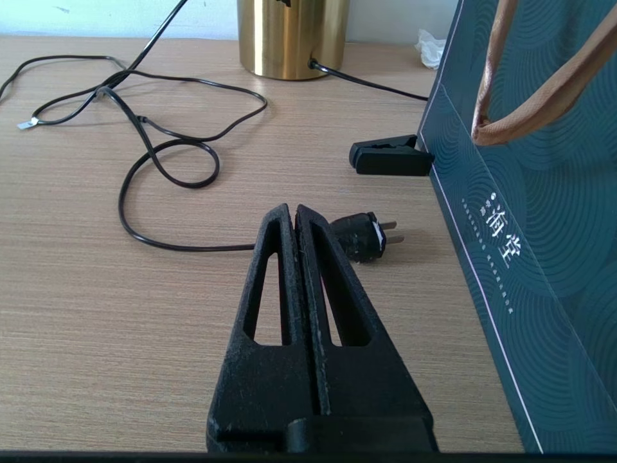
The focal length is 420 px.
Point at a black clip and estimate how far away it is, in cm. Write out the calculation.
Pixel: (386, 156)
Edge pixels: (349, 155), (432, 155)
Size in the image = 432 − 349 = 83 px
Physical size ≈ 6.6 cm
Depth = focal length × physical size ÷ size in the image = 420 × 6.6 ÷ 83 = 33.4 cm
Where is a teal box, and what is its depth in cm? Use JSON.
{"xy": [554, 197], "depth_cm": 18.6}
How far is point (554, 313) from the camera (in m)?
0.181
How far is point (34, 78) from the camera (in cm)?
46.3
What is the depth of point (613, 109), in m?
0.155
